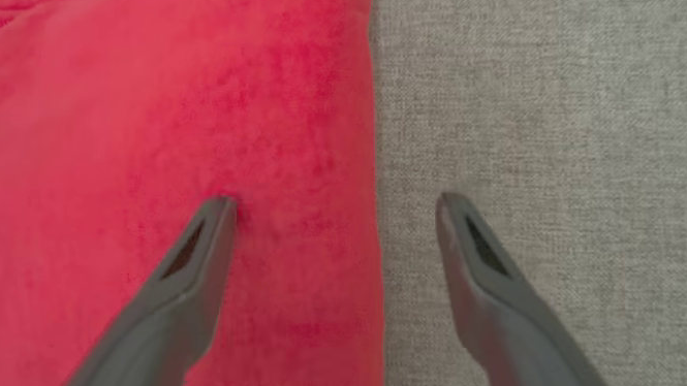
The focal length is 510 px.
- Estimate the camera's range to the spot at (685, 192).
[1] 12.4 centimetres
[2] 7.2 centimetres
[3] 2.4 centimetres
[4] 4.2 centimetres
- 1
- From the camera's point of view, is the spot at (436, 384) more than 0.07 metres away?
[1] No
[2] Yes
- 2
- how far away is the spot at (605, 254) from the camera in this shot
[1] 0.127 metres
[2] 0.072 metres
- 1
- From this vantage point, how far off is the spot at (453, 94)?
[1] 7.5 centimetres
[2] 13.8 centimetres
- 2
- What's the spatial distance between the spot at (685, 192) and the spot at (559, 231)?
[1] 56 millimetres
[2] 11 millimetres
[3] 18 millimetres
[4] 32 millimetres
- 4
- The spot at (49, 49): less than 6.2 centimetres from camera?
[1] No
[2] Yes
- 1
